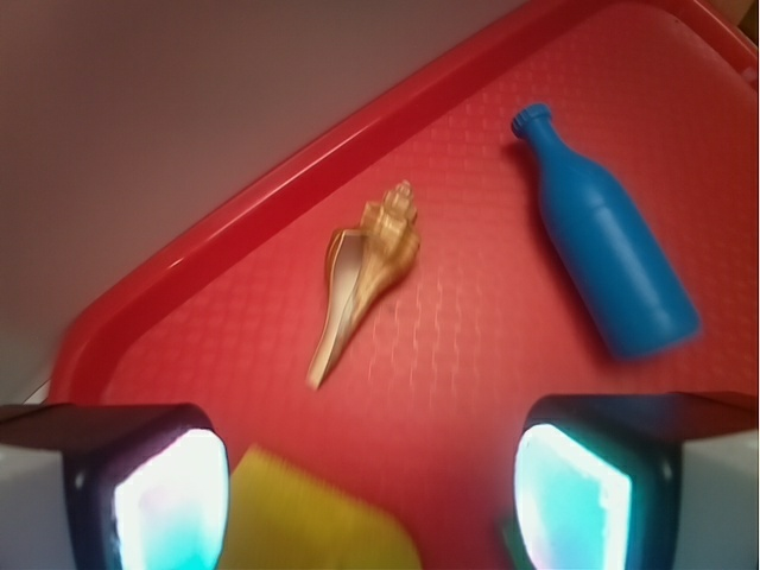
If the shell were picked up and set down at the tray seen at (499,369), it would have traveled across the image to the right.
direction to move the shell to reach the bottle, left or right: right
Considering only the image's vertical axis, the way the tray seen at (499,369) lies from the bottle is down.
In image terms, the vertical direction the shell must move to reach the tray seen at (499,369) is down.
